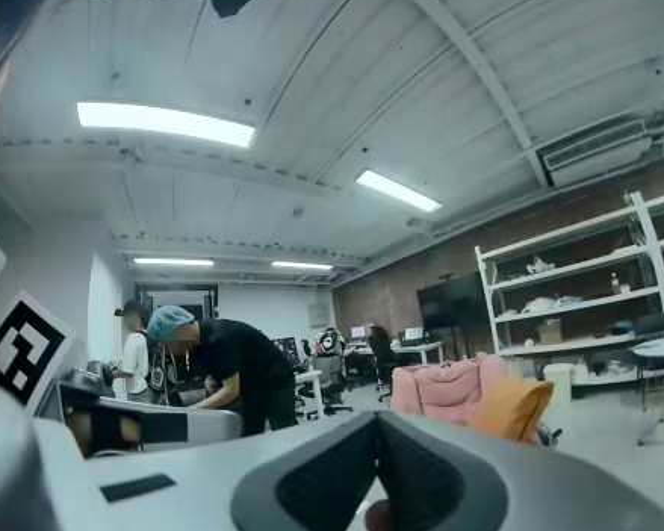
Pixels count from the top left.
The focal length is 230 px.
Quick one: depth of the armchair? 1.02 m
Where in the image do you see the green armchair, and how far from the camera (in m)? I can't see the green armchair here.
